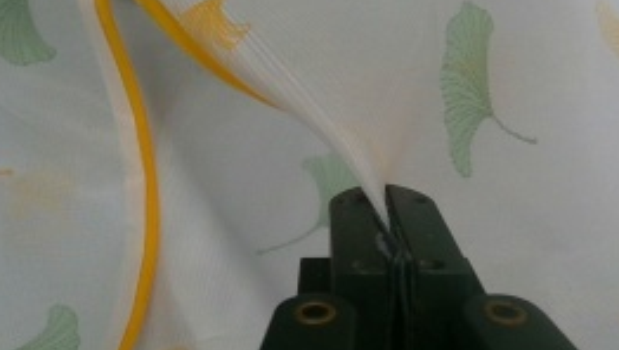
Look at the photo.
* **the point at <565, 237> camera depth:** 21.1cm
* **the point at <145, 74> camera depth:** 26.7cm
* **the point at <46, 216> camera depth:** 24.7cm
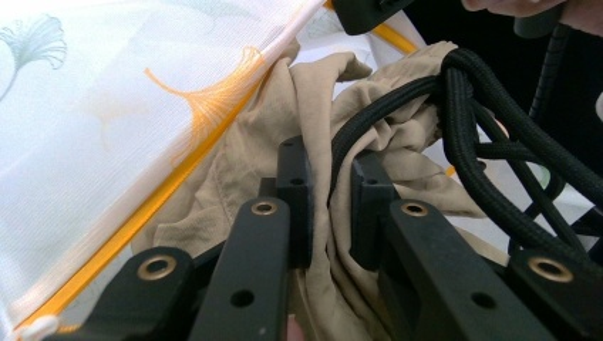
* **the point at <330, 222> camera depth:** 9.2cm
* **the point at <243, 230> camera depth:** 6.5cm
* **the point at <415, 220> camera depth:** 6.8cm
